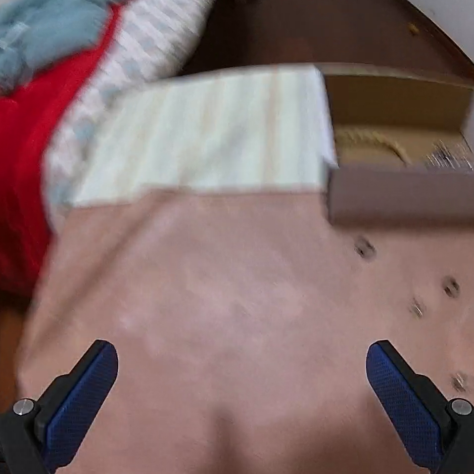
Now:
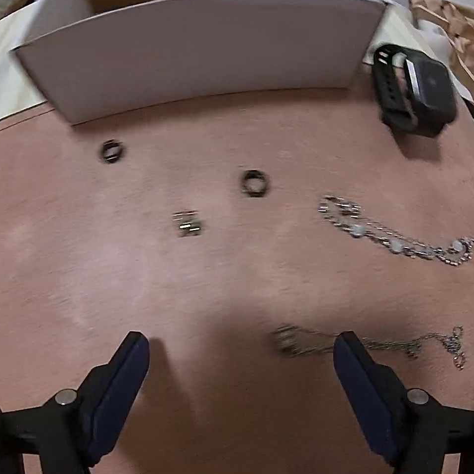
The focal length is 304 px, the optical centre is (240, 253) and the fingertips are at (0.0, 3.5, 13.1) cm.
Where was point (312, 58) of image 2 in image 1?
out of view
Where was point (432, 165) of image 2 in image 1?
out of view
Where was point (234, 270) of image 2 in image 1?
[439, 339]
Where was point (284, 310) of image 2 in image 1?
[461, 364]
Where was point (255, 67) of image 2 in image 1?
[456, 207]
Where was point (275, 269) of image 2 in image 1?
[459, 340]
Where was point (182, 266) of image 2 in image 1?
[412, 334]
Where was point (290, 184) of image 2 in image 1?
[468, 288]
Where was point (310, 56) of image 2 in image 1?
out of view
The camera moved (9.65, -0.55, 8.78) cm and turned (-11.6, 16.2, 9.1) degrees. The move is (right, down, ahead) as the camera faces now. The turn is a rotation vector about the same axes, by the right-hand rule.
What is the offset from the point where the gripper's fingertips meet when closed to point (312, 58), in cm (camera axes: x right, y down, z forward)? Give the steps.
In image 1: out of view, so can't triangulate
Estimated depth ~ 13.7 cm
Right of the camera ~ 3.9 cm
Down from the camera ~ -10.6 cm
Offset = (right, down, depth) - fingertips = (3.9, -10.6, 13.7) - (0.0, 3.5, 13.1) = (3.9, -14.1, 0.6) cm
Would closing now pinch that exact spot? no
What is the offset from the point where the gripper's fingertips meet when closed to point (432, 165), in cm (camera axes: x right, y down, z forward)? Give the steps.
In image 1: out of view, so can't triangulate
Estimated depth ~ 15.5 cm
Right of the camera ~ 11.9 cm
Down from the camera ~ -5.5 cm
Offset = (right, down, depth) - fingertips = (11.9, -5.5, 15.5) - (0.0, 3.5, 13.1) = (11.9, -9.0, 2.4) cm
Would closing now pinch that exact spot? no
